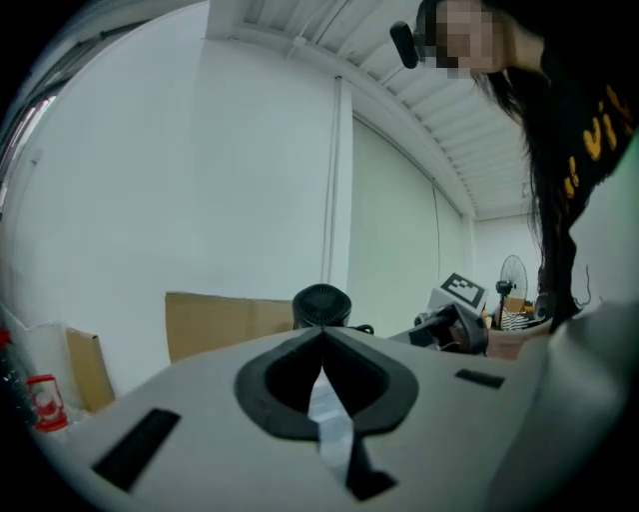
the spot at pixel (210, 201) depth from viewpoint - 0.445 metres.
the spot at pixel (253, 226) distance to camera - 0.519 metres.
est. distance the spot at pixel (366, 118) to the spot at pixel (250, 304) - 1.741 metres.
